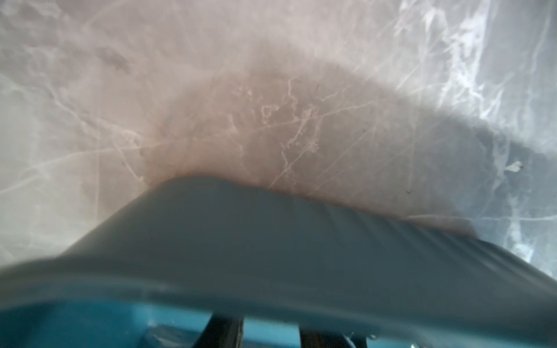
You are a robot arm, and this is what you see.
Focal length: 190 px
- What's the straight distance from the point at (x=204, y=323) over to the point at (x=179, y=116) in cm? Digits only.
= 13.5
- Please identify which of the point at (x=191, y=329) and the point at (x=452, y=215) is nearest the camera.
= point at (x=452, y=215)
- Guess how far the point at (x=431, y=152) is from the lens. Measure in cm. Digits only.
= 9.6
- Report the depth value at the point at (x=162, y=147). Measure in cm. Digits only.
= 9.3
- How far is the point at (x=204, y=323) from where the picture was taken in cm? Digits only.
= 13.9
- What's the camera depth reading for the point at (x=138, y=93) in cm? Digits only.
= 8.4
- distance camera the point at (x=179, y=116)
Measure in cm. Digits only.
= 8.7
